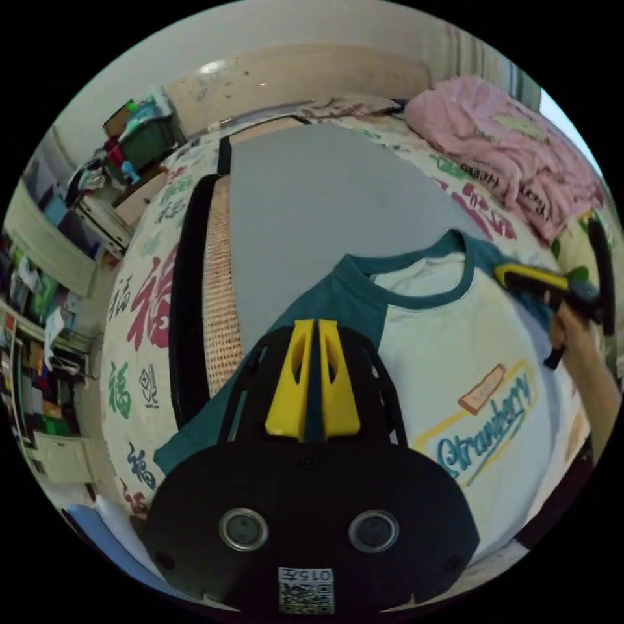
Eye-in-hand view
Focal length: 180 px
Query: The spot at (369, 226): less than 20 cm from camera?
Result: No.
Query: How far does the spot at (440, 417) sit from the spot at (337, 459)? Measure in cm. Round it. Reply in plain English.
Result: Straight-line distance, the spot at (337, 459) to the spot at (440, 417): 23 cm.
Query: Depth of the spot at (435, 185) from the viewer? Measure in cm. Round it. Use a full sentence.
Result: By my estimate, the spot at (435, 185) is 35 cm from the camera.
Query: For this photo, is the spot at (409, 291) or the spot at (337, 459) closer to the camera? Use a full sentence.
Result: Measured from the camera, the closer of the spot at (409, 291) and the spot at (337, 459) is the spot at (337, 459).
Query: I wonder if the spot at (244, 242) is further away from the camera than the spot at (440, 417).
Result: Yes.
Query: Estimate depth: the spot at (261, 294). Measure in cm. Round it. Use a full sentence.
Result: The camera is separated from the spot at (261, 294) by 27 cm.
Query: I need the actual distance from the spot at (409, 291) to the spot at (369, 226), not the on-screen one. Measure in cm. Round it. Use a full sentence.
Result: The spot at (409, 291) and the spot at (369, 226) are 15 cm apart.
